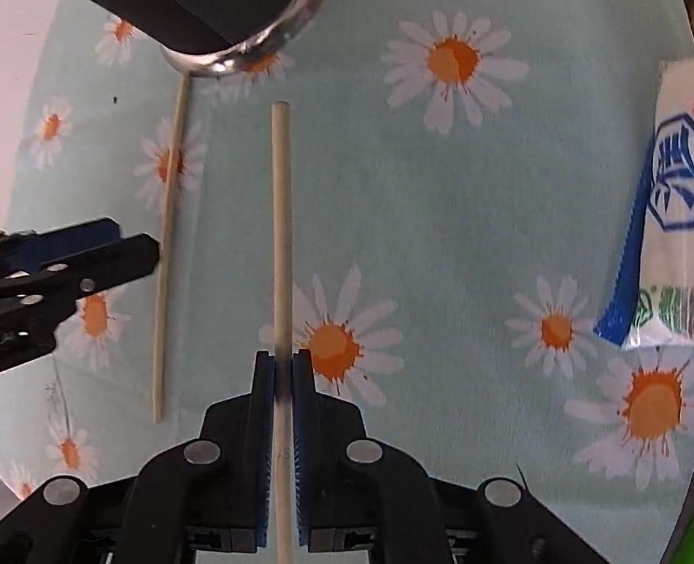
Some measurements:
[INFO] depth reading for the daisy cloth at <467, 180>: 17.1cm.
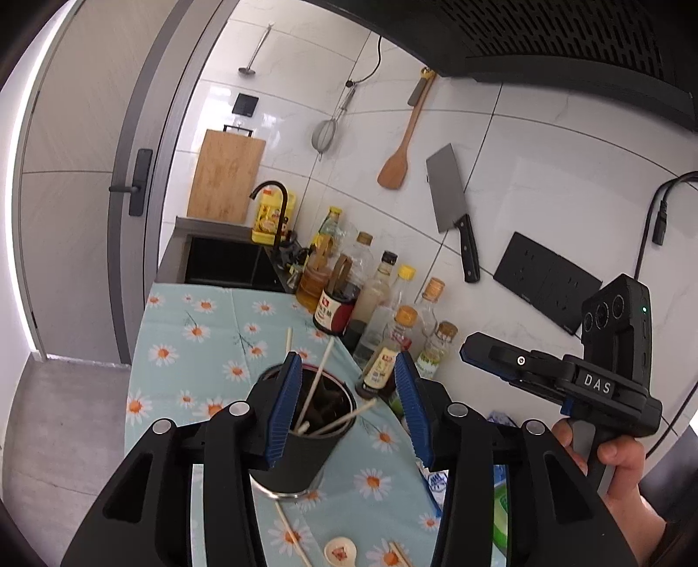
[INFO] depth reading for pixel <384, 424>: 46.1cm.
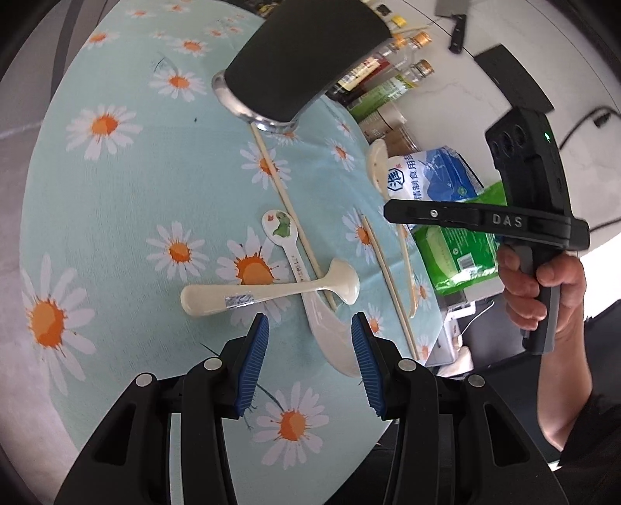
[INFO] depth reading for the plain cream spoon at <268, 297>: 14.7cm.
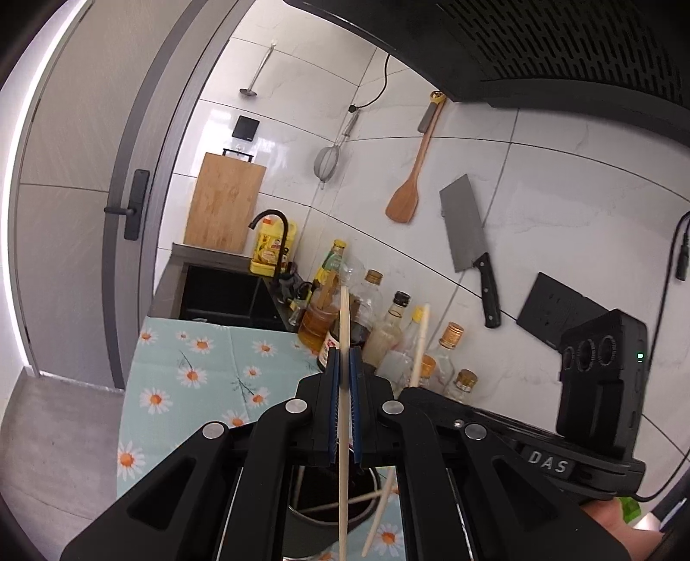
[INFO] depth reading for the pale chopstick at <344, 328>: 15.0cm.
